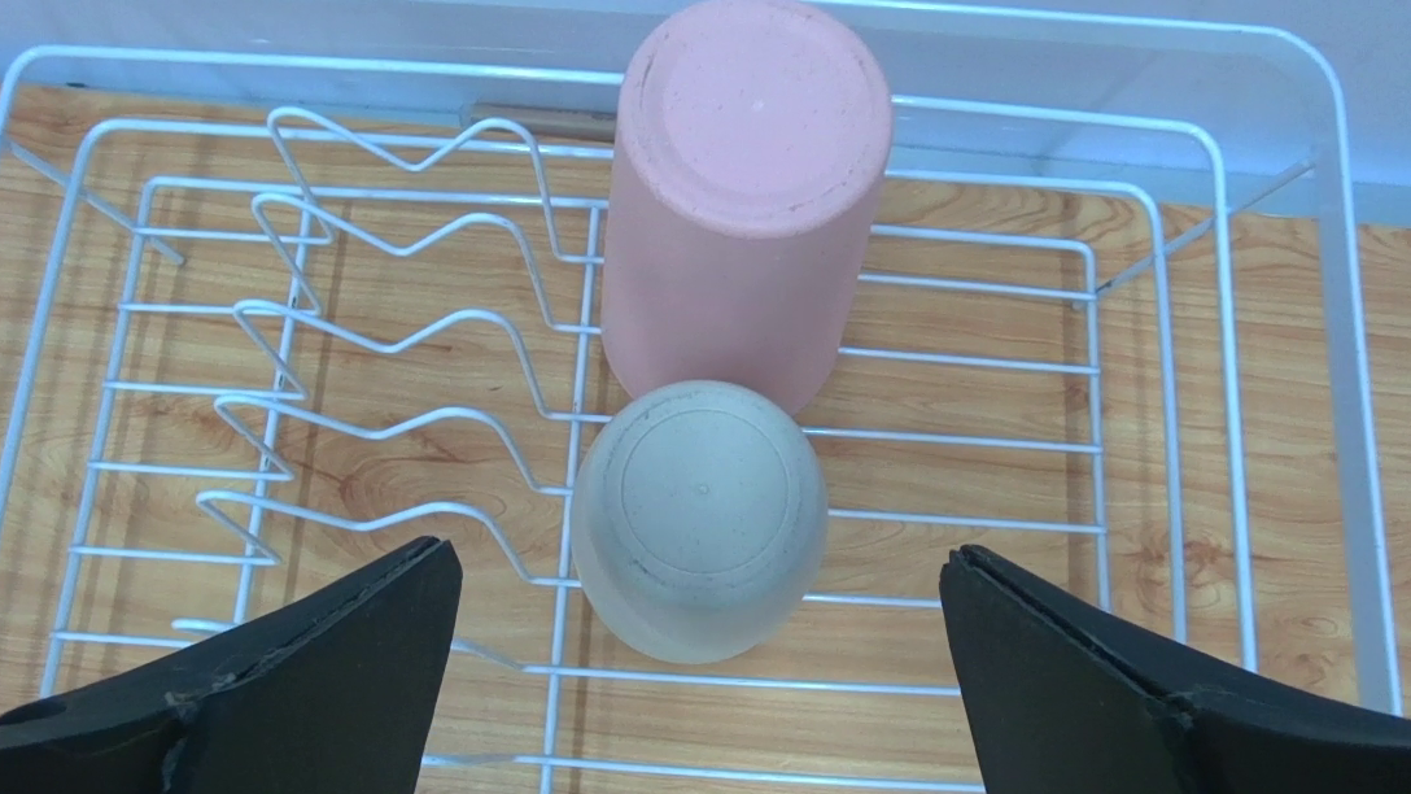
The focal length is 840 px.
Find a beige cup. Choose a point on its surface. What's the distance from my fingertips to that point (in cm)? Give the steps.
Where the fingertips would meet: at (695, 560), depth ~ 14.9 cm
Beige cup: at (698, 515), depth ~ 18.6 cm
Forward = object depth - fingertip depth = 18.6 - 14.9 = 3.7 cm
Right of the fingertips ~ 0.1 cm
Down from the fingertips ~ -0.6 cm
Distance = sqrt(forward**2 + right**2 + down**2) = sqrt(3.7**2 + 0.1**2 + (-0.6)**2) = 3.7 cm
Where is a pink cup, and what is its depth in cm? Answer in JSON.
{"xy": [747, 195], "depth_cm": 17.7}
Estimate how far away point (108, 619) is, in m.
0.304
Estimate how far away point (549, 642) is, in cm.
30.3
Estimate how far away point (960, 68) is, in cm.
31.1
